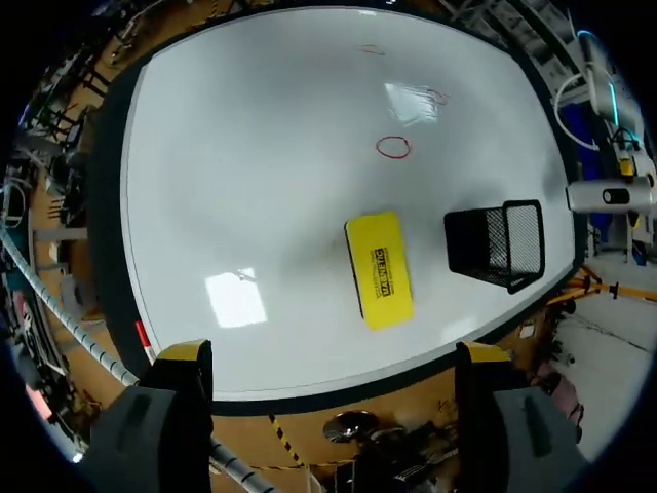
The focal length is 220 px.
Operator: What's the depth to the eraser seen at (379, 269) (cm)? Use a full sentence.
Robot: The depth at the eraser seen at (379, 269) is 20.0 cm.
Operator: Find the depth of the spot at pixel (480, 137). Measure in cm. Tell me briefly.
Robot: The depth of the spot at pixel (480, 137) is 23.2 cm.
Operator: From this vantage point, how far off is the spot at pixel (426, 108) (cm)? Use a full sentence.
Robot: The distance from the camera to the spot at pixel (426, 108) is 22.0 cm.
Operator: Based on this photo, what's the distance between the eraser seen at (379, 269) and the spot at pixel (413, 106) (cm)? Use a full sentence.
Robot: The eraser seen at (379, 269) and the spot at pixel (413, 106) are 21.1 cm apart.
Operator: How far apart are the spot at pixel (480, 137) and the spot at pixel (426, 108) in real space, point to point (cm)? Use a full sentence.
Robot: The direct distance between the spot at pixel (480, 137) and the spot at pixel (426, 108) works out to 9.9 cm.
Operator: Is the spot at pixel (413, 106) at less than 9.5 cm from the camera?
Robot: no
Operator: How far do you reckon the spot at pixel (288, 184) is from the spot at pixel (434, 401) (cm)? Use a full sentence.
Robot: A string stretched from the spot at pixel (288, 184) to the spot at pixel (434, 401) would measure 37.4 cm.
